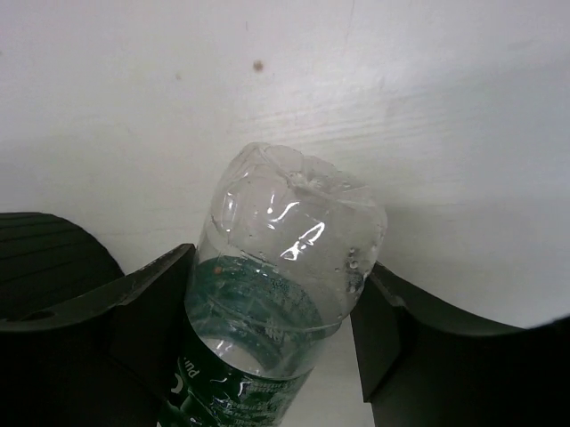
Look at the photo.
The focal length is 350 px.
[request] Is the spot at pixel [460, 31] or is the spot at pixel [71, 279] the farther one from the camera?
[reply] I'd go with the spot at pixel [71, 279].
[request] Is the spot at pixel [436, 80] or is the spot at pixel [61, 107] the farther one from the camera?
[reply] I'd go with the spot at pixel [61, 107].
[request] Is the spot at pixel [102, 220] or is the spot at pixel [531, 134] the farther one from the camera?
[reply] I'd go with the spot at pixel [102, 220].
[request] please estimate depth for the spot at pixel [548, 229]
Report lengths in m.
[reply] Depth: 0.196 m.
[request] how far is the spot at pixel [102, 220] from the spot at pixel [71, 279] in real life
Report lengths in m.
[reply] 0.060 m or so.
[request] How far is the spot at pixel [548, 229] to the spot at pixel [460, 31]? Report lengths in m.
[reply] Around 0.123 m.
[request] Tell me the distance between the spot at pixel [436, 80] and the spot at pixel [531, 134]. Report lengths in m.
[reply] 0.060 m
